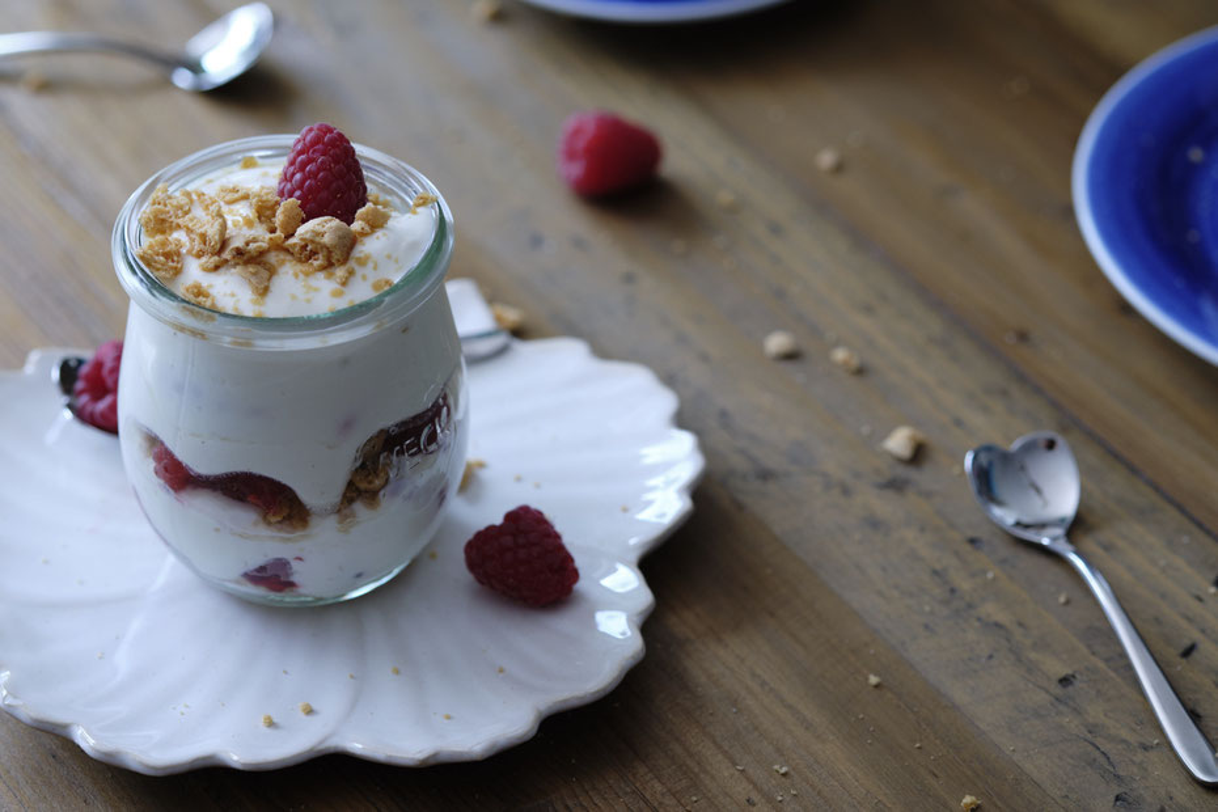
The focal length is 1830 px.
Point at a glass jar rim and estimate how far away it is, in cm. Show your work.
Pixel: (283, 325)
Endpoints: (113, 257), (451, 254)
Span in pixels = √((451 - 113)² + (257 - 254)²) = 338 px
Actual span ≈ 6.2 cm
Distance from the camera = focal length × actual span / span in pixels = 1830 × 6.2 / 338 = 33.6 cm
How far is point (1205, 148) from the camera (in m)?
0.493
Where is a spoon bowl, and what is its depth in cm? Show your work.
Pixel: (1027, 485)
Endpoints: (971, 451), (1074, 514)
Span in pixels = √((1074 - 971)² + (514 - 451)²) = 121 px
Actual span ≈ 2.8 cm
Distance from the camera = focal length × actual span / span in pixels = 1830 × 2.8 / 121 = 42.3 cm
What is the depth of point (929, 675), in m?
0.383
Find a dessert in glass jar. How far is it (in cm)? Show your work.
Pixel: (290, 366)
Endpoints: (274, 138), (305, 601)
Span in pixels = √((305 - 274)² + (601 - 138)²) = 464 px
Actual span ≈ 8.8 cm
Distance from the camera = focal length × actual span / span in pixels = 1830 × 8.8 / 464 = 34.7 cm
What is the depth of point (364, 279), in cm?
33.6
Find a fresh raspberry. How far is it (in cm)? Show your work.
Pixel: (523, 558)
Endpoints: (473, 536), (574, 582)
Span in pixels = √((574 - 473)² + (582 - 536)²) = 111 px
Actual span ≈ 2.3 cm
Distance from the camera = focal length × actual span / span in pixels = 1830 × 2.3 / 111 = 37.9 cm
